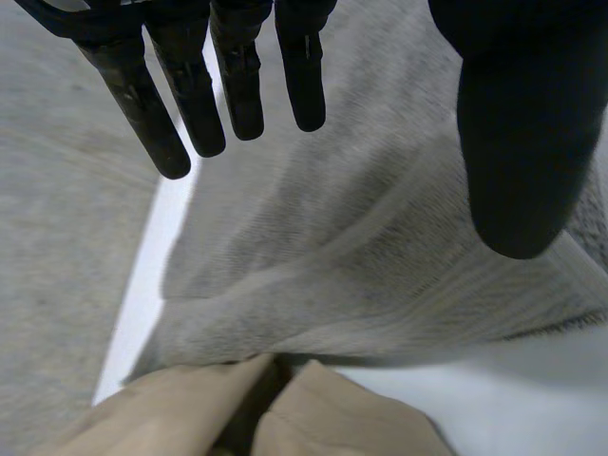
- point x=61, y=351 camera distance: 50.4 cm
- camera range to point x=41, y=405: 48.5 cm
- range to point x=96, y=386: 52.7 cm
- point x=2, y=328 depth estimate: 46.7 cm
